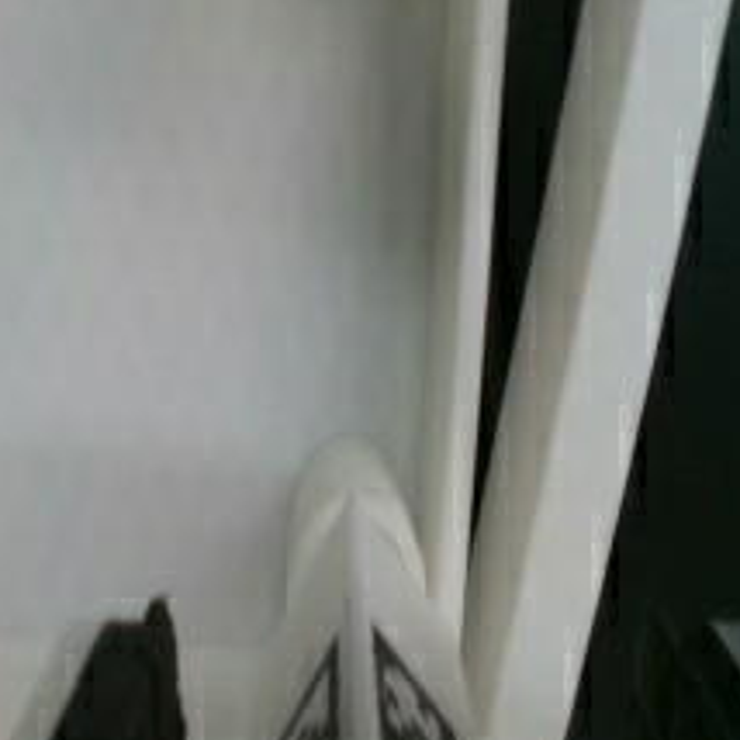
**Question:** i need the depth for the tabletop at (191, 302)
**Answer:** 13.9 cm

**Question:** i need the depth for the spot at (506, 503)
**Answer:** 14.2 cm

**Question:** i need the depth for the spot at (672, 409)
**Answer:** 16.1 cm

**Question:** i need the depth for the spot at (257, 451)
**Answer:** 14.6 cm

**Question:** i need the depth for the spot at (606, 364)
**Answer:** 12.7 cm

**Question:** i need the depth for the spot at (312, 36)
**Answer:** 13.5 cm

